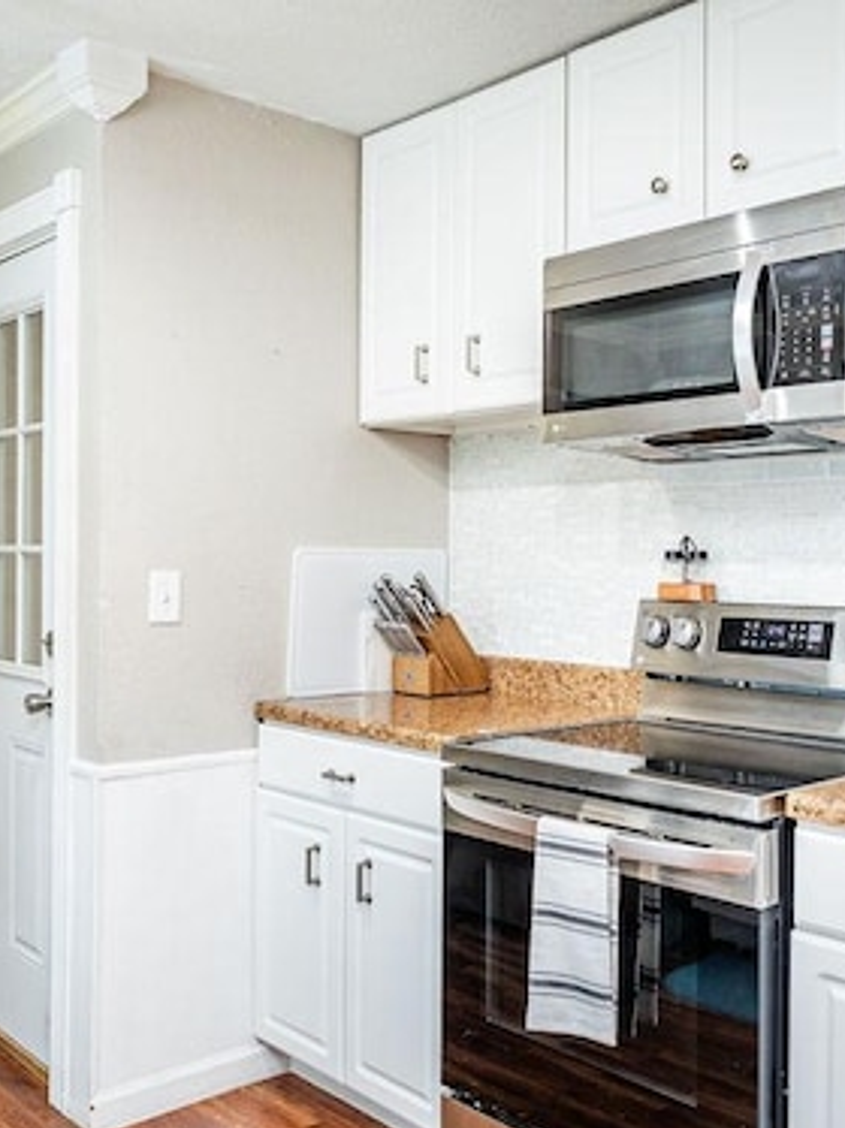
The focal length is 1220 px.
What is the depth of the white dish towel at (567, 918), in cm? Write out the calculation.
Opposite edges: (578, 821), (571, 1037)
Real size ~ 34.4 cm
Apparent size = sqrt((578 - 571)**2 + (1037 - 821)**2) = 216 px
Distance from the camera = focal length * real size / apparent size = 1220 * 34.4 / 216 = 194.3 cm
